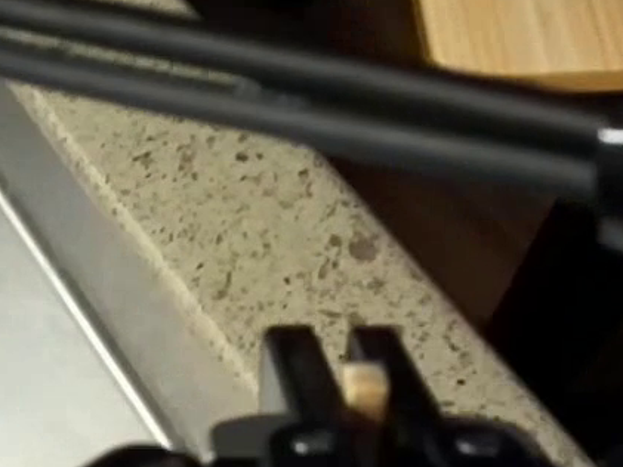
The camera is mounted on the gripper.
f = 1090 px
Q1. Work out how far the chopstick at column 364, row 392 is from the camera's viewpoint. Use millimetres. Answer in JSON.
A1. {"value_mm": 158}

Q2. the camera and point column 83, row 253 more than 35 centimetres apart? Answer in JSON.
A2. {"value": true}

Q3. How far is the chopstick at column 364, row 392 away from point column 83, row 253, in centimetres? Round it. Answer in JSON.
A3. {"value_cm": 38}

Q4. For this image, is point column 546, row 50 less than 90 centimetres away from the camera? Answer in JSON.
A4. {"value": true}

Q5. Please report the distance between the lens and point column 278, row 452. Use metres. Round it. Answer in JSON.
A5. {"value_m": 0.13}

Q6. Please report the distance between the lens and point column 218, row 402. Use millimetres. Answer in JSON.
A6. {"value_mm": 443}

